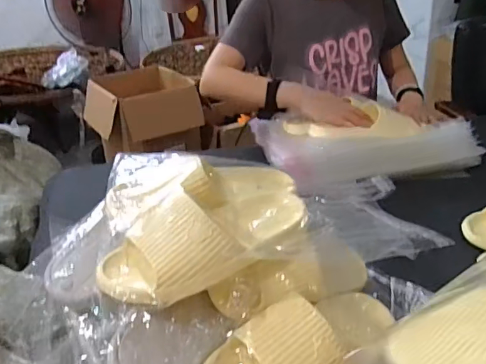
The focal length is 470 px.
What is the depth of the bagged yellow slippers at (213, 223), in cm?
54.1
